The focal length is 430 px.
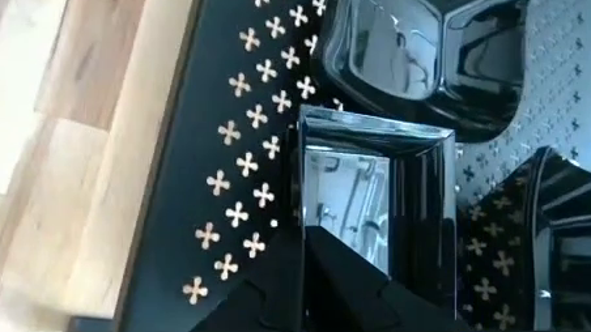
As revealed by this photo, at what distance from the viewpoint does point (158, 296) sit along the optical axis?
11.4 centimetres

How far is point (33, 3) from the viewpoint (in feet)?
0.775

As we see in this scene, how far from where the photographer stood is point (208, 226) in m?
0.123

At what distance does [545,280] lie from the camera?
204 millimetres

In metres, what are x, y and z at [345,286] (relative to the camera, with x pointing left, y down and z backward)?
(-0.008, 0.020, -0.072)

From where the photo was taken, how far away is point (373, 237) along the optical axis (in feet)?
0.431

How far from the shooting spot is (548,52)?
0.761ft

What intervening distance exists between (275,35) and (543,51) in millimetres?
163

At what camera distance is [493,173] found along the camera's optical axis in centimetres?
19.7

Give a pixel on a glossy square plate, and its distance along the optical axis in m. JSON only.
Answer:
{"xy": [379, 200], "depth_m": 0.135}

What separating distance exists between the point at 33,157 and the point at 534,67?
27.4 cm

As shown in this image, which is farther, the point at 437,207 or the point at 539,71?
the point at 539,71

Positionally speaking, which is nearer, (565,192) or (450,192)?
(450,192)

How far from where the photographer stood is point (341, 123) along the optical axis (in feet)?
0.398

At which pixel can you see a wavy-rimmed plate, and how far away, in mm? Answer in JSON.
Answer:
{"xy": [424, 39], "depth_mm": 163}

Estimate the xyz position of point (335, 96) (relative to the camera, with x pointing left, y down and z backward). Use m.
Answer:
(-0.013, -0.023, -0.144)

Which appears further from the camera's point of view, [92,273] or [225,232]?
[92,273]

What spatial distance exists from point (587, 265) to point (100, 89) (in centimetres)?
27.3

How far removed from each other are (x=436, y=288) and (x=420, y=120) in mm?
56
